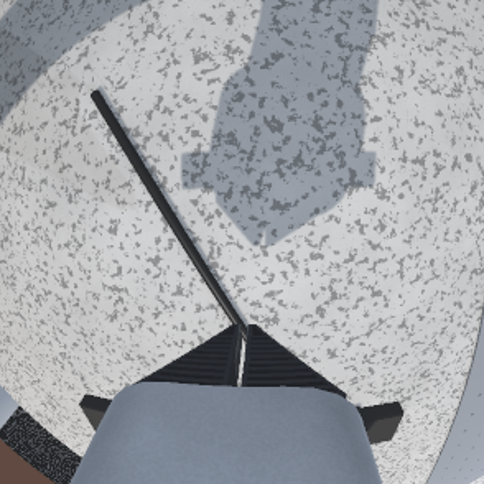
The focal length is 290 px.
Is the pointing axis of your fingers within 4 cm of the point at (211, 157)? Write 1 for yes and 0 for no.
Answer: 0
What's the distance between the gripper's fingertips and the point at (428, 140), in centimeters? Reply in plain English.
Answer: The gap is 14.8 cm.
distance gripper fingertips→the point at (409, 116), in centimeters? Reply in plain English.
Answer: Distance is 14.7 cm.
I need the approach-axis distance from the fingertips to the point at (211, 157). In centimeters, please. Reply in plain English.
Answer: Around 5.0 cm forward.
